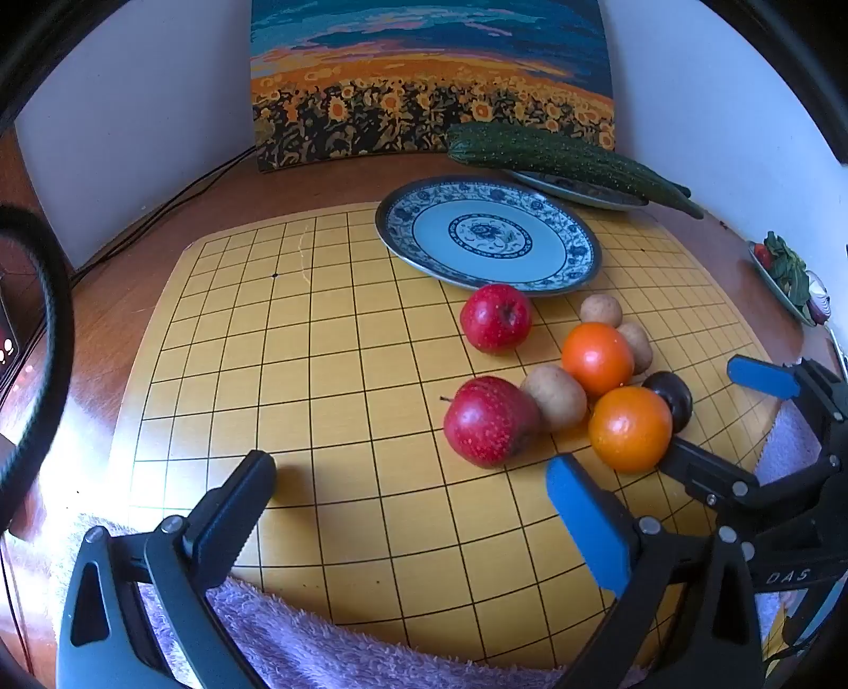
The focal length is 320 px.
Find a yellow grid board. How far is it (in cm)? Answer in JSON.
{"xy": [296, 341], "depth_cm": 14.9}
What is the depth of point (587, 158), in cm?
21.0
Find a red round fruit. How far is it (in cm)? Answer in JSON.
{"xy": [496, 319], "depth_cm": 12.5}
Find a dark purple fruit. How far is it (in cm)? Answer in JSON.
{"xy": [667, 383], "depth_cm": 10.7}
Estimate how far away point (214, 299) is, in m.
0.17
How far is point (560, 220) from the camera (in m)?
0.21
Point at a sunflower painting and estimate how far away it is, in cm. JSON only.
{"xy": [387, 91], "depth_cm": 28.0}
